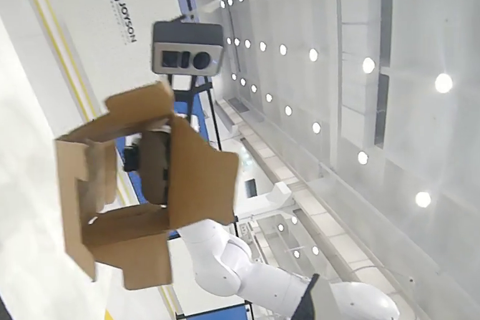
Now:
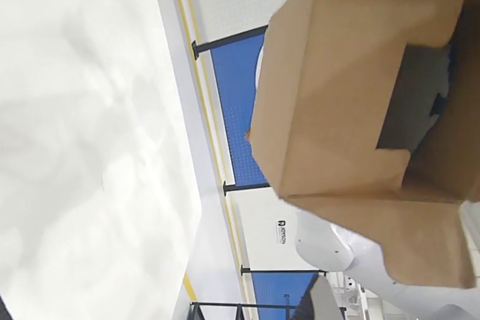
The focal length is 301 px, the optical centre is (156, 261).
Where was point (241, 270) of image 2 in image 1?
[176, 317]
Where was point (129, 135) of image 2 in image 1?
[26, 210]
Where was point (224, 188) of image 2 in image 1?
hidden
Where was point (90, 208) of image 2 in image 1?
out of view
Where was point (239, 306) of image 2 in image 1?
out of view
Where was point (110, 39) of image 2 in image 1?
out of view
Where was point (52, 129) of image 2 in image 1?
out of view
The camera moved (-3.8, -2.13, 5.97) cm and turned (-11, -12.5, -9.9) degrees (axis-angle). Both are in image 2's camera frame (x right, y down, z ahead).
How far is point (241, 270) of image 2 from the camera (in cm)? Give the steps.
Match in image 1: (176, 317)
Lens distortion: small
Corrected for the turn = (176, 317) rotated by (11, 12.5, 9.9) degrees = (238, 268)
Shift in x = 238 - 241 = -3 px, too small to triangulate
Depth by eye: about 399.1 cm
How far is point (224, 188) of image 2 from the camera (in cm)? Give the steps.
Match in image 1: hidden, so can't triangulate
Depth by eye: about 345.2 cm
